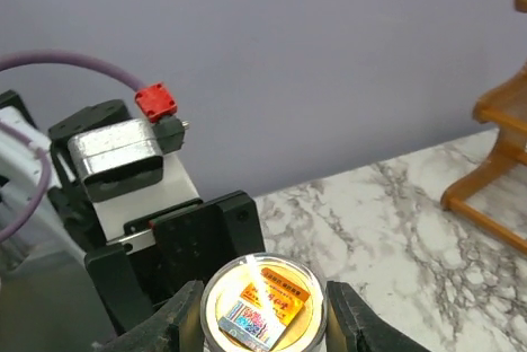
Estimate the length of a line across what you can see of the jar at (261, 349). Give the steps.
Physical span ≈ 3.4 cm
Edges: (205, 349), (318, 349)
Apparent span = 318 − 205 = 113 px
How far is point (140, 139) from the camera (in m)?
0.222
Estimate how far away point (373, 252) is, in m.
0.649
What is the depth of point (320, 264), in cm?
64.7
